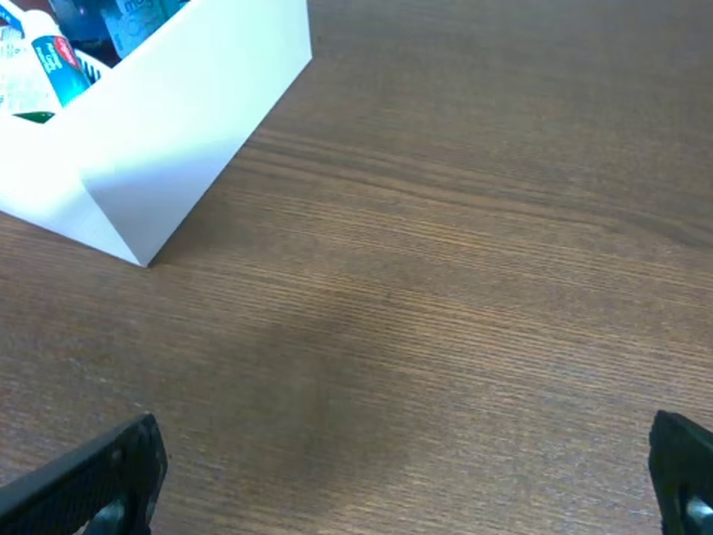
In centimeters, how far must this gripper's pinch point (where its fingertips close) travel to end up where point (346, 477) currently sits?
11.5

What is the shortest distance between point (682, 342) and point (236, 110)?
10.42 inches

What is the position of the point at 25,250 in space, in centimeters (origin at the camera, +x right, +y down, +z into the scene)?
(-16.8, -0.9, 25.9)

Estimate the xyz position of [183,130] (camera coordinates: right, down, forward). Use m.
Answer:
(-0.082, -0.066, 0.238)

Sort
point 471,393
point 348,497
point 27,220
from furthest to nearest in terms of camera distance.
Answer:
1. point 27,220
2. point 471,393
3. point 348,497

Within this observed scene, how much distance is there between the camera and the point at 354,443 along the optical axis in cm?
20.4

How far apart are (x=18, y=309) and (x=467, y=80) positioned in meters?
0.295

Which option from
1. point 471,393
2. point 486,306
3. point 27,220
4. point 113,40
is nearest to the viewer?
point 471,393

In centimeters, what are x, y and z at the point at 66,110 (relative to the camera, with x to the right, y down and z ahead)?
(-10.2, -5.5, 17.7)

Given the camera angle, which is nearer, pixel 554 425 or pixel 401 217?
pixel 554 425

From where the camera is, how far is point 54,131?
6.92 inches

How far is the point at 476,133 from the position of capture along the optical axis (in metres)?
0.302

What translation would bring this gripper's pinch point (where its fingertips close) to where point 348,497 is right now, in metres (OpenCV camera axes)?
(-0.011, 0.057, 0.099)

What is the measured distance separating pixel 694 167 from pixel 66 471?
0.346 meters

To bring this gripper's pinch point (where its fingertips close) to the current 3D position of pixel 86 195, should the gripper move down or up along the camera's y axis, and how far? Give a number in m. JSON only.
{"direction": "up", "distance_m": 0.064}

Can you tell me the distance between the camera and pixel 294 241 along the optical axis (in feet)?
0.852

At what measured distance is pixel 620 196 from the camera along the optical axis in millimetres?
274

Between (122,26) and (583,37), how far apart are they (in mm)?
322

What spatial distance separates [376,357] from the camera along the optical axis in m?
0.224

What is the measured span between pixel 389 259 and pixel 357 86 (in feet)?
0.458

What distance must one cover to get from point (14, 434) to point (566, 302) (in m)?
0.255

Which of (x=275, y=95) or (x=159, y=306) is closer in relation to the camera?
(x=159, y=306)

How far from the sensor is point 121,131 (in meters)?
0.202

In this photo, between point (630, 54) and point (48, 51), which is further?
point (630, 54)

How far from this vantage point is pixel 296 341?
9.04 inches

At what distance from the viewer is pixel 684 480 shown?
0.079 m

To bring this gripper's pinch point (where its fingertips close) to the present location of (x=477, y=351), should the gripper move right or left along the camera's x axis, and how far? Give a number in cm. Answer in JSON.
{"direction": "right", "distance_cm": 5.0}
